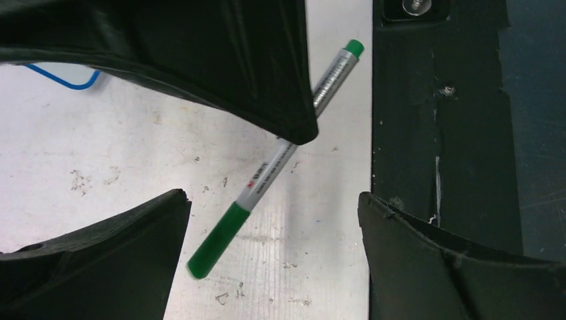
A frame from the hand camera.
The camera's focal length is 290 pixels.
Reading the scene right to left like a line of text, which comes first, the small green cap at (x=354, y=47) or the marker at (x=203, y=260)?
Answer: the small green cap
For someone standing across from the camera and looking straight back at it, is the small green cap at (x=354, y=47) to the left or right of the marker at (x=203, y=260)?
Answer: left
